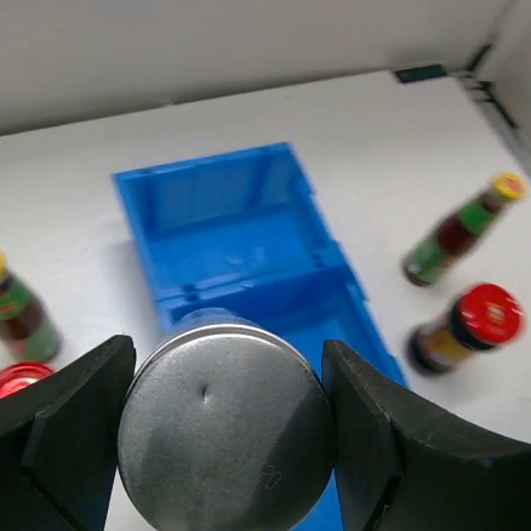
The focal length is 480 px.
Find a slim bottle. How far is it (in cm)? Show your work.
Position in the image: (460, 230)
Edge pixels: (451, 215), (477, 242)
Span in the image = sqrt((477 - 451)**2 + (242 - 215)**2) = 37 px
Physical span ~ 4.1 cm
Distance from the camera = focal length * physical span / span in the image = 480 * 4.1 / 37 = 53.2 cm
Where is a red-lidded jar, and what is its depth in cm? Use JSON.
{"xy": [484, 320], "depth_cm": 46.2}
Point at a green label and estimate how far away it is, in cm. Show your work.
Position in the image: (429, 261)
Edge pixels: (415, 248), (441, 274)
Span in the image = sqrt((441 - 415)**2 + (274 - 248)**2) = 37 px
Physical span ~ 4.4 cm
Distance from the camera = focal length * physical span / span in the image = 480 * 4.4 / 37 = 57.1 cm
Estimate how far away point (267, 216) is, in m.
0.632
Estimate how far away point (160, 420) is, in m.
0.120
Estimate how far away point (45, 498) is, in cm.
8.6
